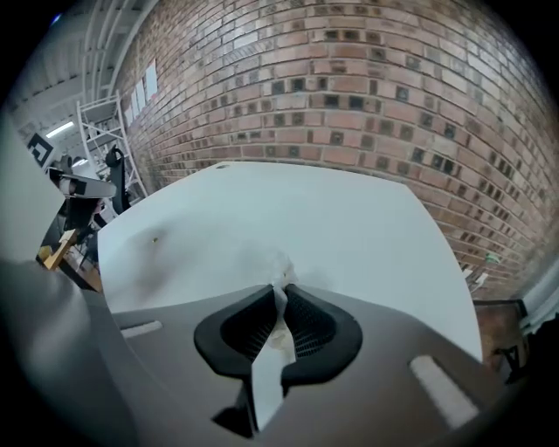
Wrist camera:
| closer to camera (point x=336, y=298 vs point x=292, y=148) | Point x=336, y=298 |
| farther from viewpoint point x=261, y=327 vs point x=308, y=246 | Point x=308, y=246 |
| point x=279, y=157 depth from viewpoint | 51.0 cm |
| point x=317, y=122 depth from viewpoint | 37.8 cm |
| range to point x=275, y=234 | 18.5 cm |
